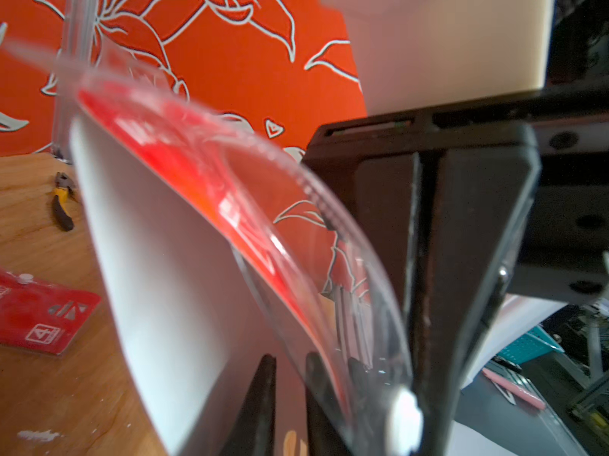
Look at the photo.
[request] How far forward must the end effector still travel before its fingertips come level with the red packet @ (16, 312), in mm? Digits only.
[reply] 142
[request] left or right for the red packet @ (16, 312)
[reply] left
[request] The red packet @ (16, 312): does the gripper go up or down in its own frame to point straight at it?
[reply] down
